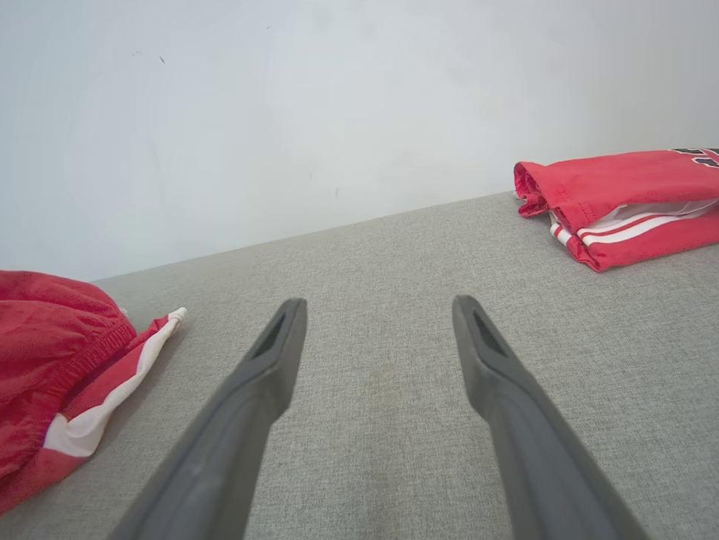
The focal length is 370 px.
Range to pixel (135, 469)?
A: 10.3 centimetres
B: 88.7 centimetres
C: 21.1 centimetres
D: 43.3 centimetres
C
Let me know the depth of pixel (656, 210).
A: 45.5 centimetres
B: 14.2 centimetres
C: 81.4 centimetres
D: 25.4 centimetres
D
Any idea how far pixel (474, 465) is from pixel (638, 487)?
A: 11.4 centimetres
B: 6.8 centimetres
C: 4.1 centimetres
B
